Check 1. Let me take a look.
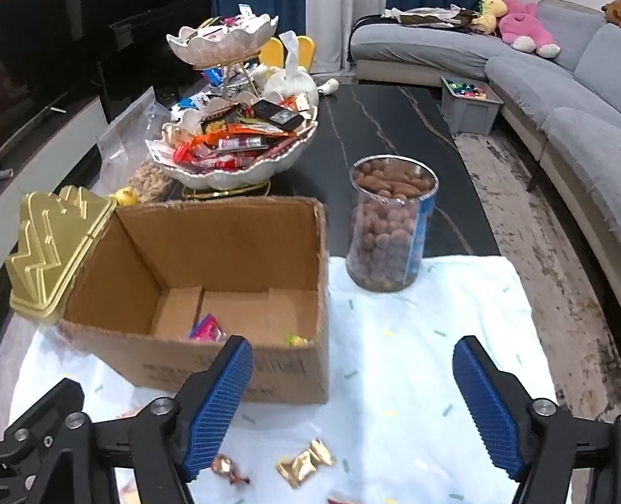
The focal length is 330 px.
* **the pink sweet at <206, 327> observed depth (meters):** 0.353
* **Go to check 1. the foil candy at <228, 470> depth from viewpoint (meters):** 0.263
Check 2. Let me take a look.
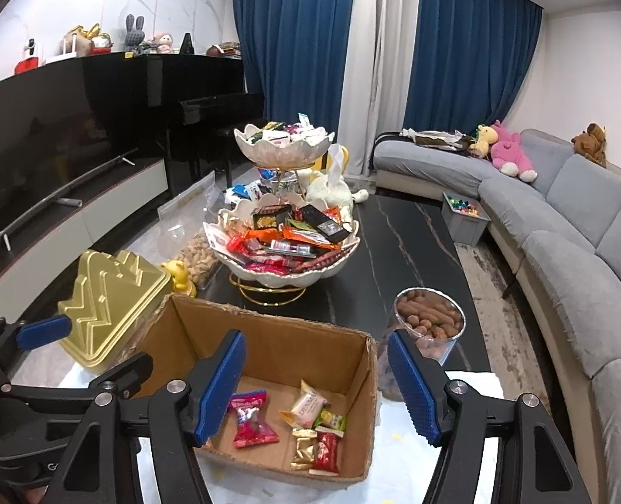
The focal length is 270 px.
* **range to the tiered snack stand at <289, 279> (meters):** 0.408
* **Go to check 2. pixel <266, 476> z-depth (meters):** 0.207
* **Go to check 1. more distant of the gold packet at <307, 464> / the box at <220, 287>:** box
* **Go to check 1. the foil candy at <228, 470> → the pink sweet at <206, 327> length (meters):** 0.157
